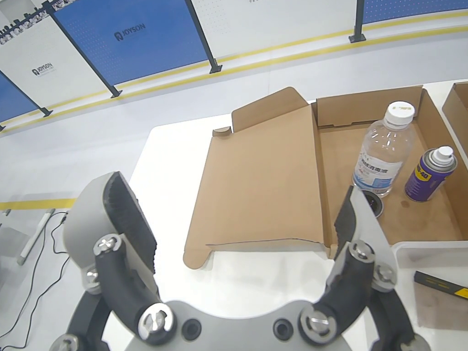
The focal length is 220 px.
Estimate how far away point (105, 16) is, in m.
2.160
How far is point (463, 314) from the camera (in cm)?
26.4
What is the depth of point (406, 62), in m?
1.679
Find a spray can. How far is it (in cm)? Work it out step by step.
Location: (437, 165)
Edges: (418, 163), (443, 183)
Size in the image = sqrt((443 - 418)^2 + (183 - 163)^2) = 32 px
Physical size: about 4.4 cm
Distance from the camera = focal length * physical size / size in the image = 220 * 4.4 / 32 = 30.3 cm
